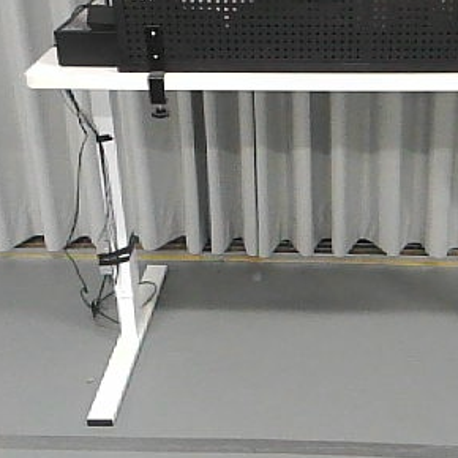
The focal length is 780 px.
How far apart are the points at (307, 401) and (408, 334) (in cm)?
36.9
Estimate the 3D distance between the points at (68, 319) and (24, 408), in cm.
40.6
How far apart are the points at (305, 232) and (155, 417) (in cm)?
75.6
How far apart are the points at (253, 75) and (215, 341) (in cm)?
90.5
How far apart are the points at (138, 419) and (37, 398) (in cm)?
26.2
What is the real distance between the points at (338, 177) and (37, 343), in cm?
97.9
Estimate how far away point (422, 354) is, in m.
2.08
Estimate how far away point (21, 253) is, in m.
2.53
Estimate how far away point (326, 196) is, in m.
2.43
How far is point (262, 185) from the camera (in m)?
2.34
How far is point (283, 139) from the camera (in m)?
2.39
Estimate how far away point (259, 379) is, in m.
1.99
